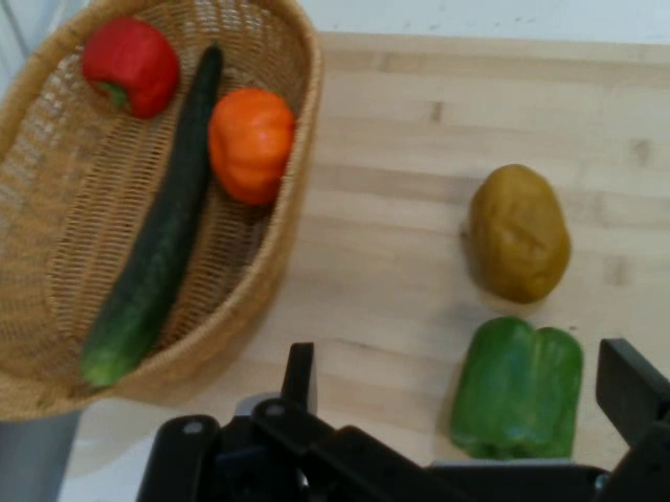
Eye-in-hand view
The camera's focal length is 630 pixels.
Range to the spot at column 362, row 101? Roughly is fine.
Approximately 53 centimetres.
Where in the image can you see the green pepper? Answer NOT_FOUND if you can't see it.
column 518, row 390
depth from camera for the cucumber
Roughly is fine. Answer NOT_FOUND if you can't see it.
Approximately 41 centimetres.
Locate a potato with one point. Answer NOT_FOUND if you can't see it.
column 518, row 233
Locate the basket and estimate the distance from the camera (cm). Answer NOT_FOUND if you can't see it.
column 284, row 241, 43 centimetres
